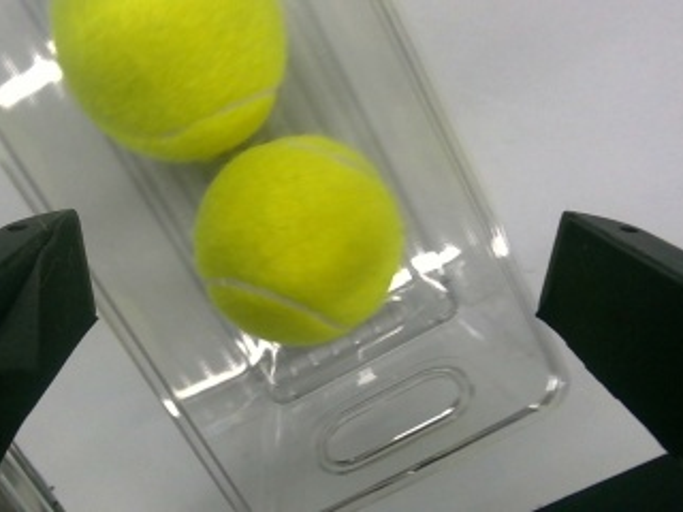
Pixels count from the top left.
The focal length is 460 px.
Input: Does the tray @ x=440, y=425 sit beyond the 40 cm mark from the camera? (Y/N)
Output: N
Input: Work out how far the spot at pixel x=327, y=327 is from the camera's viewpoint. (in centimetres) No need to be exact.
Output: 14 cm or so.
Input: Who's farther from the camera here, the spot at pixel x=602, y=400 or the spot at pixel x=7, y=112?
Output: the spot at pixel x=602, y=400
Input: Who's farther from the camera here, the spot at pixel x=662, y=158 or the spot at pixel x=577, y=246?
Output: The spot at pixel x=662, y=158 lies farther out.
